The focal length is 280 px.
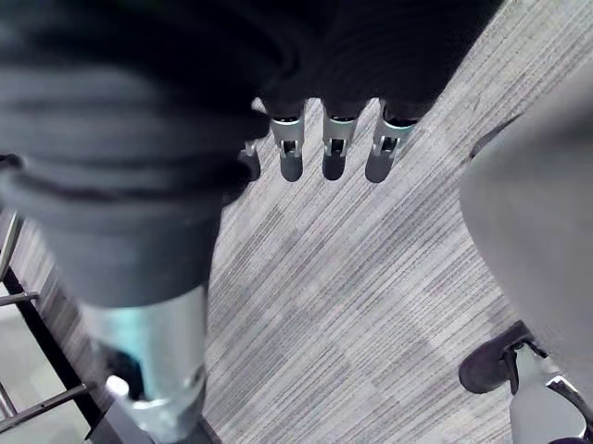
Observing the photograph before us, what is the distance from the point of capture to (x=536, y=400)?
12.12 inches

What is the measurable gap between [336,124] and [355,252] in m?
0.49

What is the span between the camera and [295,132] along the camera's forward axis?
0.14 m

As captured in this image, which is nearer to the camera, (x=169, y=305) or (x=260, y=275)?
(x=169, y=305)

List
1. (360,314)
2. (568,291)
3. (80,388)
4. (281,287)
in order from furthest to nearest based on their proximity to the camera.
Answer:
1. (80,388)
2. (281,287)
3. (360,314)
4. (568,291)

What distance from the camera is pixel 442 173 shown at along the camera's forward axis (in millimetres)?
529

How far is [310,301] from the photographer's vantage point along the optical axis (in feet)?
2.10

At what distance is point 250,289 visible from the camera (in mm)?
697

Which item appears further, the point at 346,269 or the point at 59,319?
the point at 59,319

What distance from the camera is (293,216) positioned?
25.30 inches

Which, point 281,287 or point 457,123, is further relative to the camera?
point 281,287

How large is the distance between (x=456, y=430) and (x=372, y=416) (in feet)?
0.51

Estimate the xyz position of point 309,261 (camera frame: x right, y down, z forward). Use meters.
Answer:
(0.048, 0.065, 0.636)

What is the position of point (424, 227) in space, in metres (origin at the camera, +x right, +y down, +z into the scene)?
(0.263, -0.011, 0.543)

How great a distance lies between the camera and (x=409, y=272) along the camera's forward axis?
55.7 cm

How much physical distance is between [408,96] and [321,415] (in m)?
0.72

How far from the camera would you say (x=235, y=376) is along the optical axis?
0.73m

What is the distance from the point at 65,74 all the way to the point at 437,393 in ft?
2.24

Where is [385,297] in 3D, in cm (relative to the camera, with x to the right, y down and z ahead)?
(19.9, 13.3, 57.6)

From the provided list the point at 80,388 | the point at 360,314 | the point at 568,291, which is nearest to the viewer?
the point at 568,291

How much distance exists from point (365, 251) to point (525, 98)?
380 millimetres

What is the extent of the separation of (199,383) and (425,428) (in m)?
0.65

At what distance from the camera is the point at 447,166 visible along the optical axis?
525 millimetres
